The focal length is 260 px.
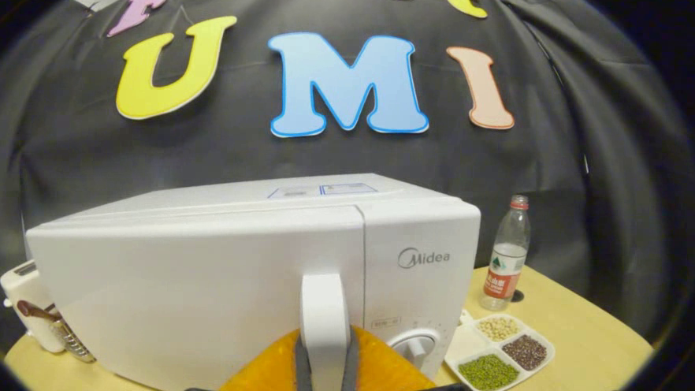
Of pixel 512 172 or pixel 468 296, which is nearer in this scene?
pixel 468 296

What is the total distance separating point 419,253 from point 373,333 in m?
0.07

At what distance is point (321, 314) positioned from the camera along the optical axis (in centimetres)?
10.7

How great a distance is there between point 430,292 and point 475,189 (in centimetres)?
51.7

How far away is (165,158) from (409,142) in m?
0.55

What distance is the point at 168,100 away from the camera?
429 millimetres

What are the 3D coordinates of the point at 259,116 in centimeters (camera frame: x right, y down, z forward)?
(-18.2, -19.5, 48.8)

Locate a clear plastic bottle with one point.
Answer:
(507, 256)

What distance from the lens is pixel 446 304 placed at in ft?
0.50

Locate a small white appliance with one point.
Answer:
[17,287]

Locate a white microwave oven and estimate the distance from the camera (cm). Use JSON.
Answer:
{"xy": [196, 272], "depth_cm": 11.7}

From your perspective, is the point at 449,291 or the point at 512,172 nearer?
the point at 449,291

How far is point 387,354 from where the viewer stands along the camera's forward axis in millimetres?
99

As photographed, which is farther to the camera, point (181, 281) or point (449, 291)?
point (449, 291)

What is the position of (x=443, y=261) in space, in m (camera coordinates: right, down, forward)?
(0.060, 0.045, 0.144)

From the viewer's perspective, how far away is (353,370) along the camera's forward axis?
0.279ft

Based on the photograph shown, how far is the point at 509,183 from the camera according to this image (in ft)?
1.96

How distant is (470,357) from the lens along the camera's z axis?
25.3 centimetres

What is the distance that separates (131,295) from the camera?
4.33 inches

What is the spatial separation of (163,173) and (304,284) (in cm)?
51.1
